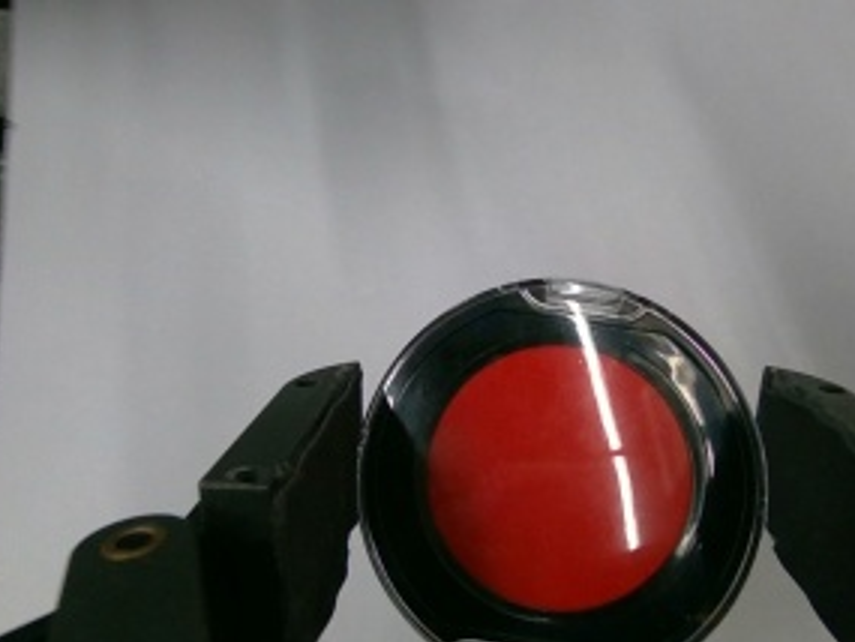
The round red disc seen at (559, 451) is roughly 1.3in across.
